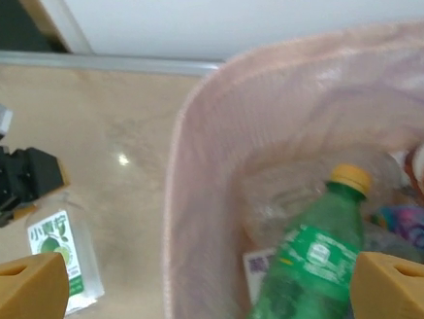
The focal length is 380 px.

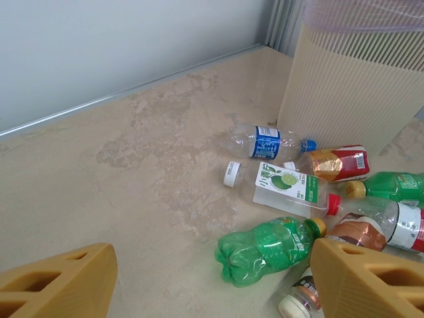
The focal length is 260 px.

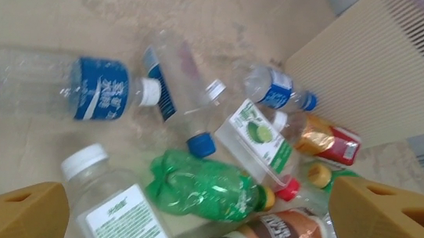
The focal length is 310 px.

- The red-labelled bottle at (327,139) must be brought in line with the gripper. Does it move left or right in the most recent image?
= left
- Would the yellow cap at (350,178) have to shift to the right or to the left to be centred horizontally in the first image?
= left
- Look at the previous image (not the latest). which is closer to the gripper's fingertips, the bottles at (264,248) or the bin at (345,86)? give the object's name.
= bottles
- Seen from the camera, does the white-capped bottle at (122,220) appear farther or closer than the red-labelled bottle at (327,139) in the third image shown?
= closer
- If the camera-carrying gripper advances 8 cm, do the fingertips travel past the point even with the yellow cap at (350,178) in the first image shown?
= Nope
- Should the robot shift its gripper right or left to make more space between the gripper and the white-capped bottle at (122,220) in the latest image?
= right
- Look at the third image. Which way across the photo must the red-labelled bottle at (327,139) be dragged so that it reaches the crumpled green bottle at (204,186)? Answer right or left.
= left
